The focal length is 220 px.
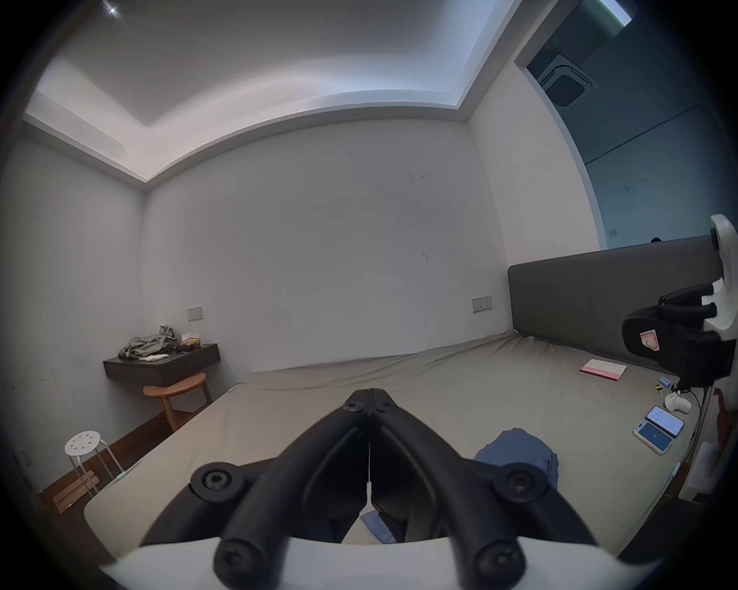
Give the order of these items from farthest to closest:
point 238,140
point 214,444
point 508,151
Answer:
point 238,140
point 508,151
point 214,444

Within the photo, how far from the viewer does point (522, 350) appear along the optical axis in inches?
41.08

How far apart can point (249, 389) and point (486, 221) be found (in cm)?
199.2

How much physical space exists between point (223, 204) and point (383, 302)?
145.1cm

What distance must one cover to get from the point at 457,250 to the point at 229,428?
1.68m

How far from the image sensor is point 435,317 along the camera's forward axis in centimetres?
144.8

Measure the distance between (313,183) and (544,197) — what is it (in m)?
1.54

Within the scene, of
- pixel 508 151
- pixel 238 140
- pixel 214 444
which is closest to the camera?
pixel 214 444

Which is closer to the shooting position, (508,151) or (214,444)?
(214,444)

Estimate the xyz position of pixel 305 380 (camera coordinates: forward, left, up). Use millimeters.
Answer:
(1174, 368, -490)

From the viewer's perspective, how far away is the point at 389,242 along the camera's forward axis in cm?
143.1

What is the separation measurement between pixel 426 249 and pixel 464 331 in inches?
25.37

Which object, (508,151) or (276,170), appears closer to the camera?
(508,151)

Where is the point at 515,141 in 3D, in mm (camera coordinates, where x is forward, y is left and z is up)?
(1020, -996, 1054)

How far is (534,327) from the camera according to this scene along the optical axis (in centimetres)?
118.1

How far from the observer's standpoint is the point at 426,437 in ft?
0.22

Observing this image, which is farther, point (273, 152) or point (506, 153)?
point (273, 152)

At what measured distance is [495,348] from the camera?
3.890 feet

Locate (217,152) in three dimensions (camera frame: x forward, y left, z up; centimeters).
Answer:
(131.9, 131.1, 124.1)

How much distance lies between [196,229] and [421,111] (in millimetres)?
2078

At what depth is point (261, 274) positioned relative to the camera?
1.40 m

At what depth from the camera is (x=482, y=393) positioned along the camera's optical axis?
0.75 m

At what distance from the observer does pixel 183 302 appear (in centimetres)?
135.8
